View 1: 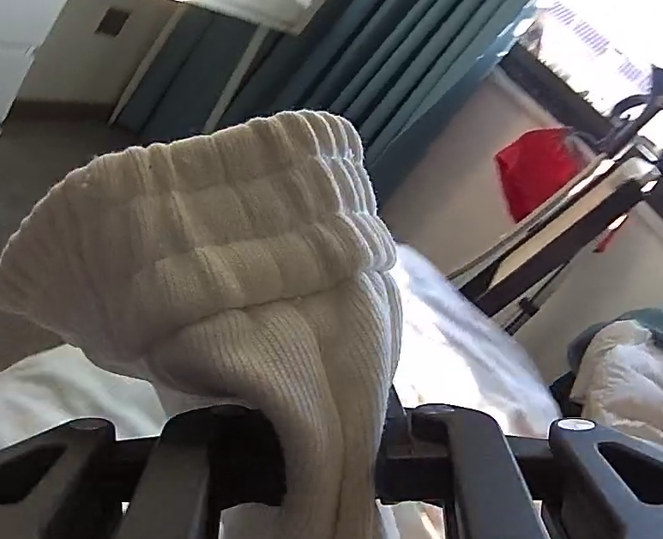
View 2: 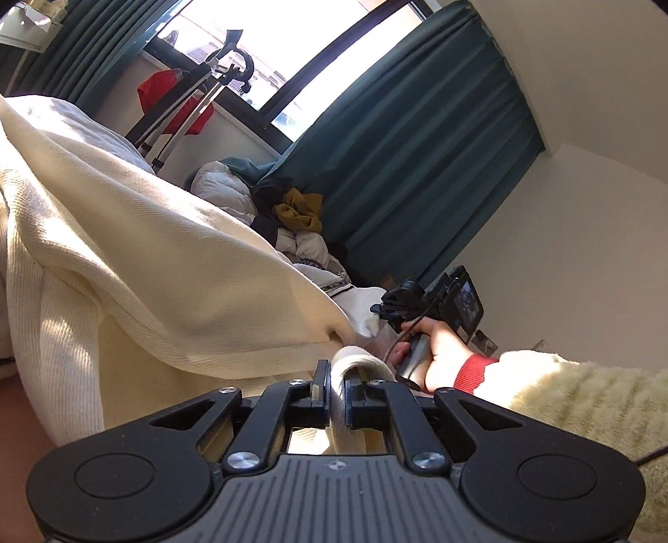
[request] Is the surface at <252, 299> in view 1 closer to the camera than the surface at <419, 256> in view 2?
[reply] yes
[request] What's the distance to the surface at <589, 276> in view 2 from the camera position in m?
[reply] ~1.424 meters
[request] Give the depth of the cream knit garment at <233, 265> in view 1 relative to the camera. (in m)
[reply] ~0.104 meters
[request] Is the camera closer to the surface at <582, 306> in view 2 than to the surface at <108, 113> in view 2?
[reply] no
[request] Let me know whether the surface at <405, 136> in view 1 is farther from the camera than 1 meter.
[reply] yes
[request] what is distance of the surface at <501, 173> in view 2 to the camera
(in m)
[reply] ~2.003 meters
